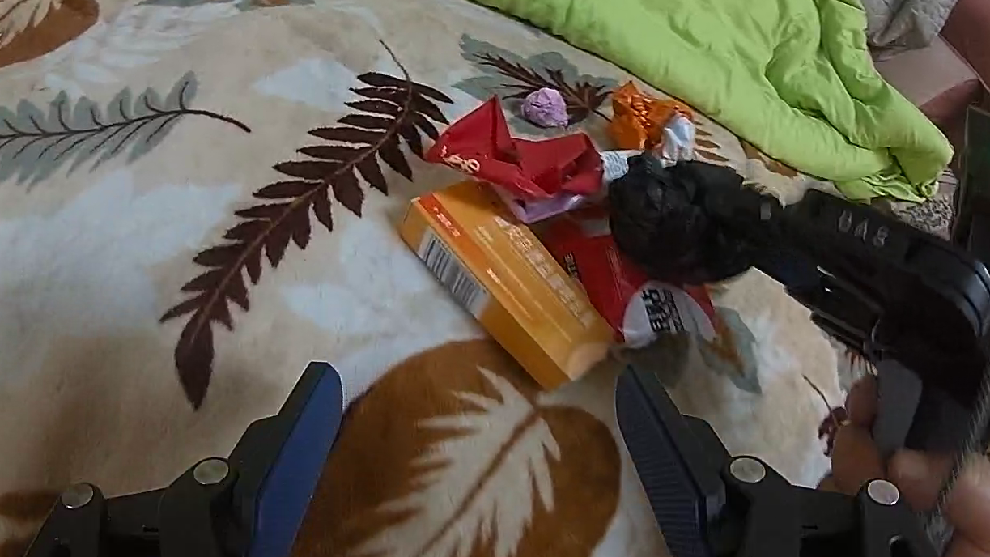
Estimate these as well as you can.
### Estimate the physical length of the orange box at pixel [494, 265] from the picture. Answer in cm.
10.3 cm

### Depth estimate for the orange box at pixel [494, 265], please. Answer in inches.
8.4 in

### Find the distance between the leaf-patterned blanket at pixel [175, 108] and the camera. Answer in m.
0.203 m

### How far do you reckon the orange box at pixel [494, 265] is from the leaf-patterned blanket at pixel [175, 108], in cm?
17.2 cm

